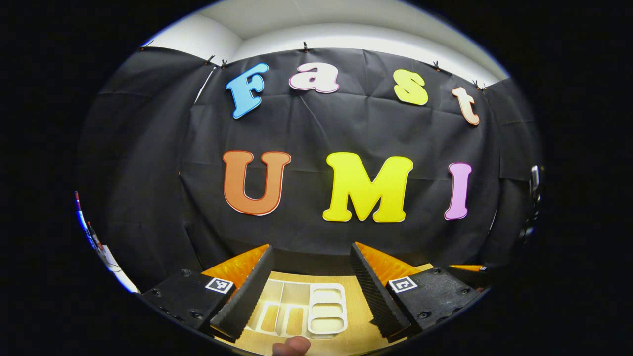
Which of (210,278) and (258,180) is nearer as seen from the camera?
(210,278)

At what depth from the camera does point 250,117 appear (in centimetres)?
63.6

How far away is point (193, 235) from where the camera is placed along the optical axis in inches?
25.11

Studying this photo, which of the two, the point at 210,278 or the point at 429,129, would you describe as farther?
the point at 429,129

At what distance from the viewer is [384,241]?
0.585m

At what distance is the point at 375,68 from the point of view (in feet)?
1.980

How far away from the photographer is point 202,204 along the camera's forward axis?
635mm

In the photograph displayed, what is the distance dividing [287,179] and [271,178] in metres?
0.070

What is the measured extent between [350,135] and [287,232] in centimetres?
53.8

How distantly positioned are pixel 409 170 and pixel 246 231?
2.615ft

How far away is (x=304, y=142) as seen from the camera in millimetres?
633

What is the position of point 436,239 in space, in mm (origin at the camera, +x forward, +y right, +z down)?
(541, 588, 331)

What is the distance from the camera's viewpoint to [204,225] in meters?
0.645

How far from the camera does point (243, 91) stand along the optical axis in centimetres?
62.9

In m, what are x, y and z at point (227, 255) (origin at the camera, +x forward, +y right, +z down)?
(0.667, -0.486, 0.476)

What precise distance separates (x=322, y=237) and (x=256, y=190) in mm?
365

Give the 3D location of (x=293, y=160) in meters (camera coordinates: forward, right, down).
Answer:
(0.631, -0.094, -0.090)

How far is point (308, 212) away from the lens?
24.81 inches

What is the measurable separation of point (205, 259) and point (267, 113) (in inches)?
40.06

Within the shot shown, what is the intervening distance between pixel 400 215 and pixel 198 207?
97.7 centimetres
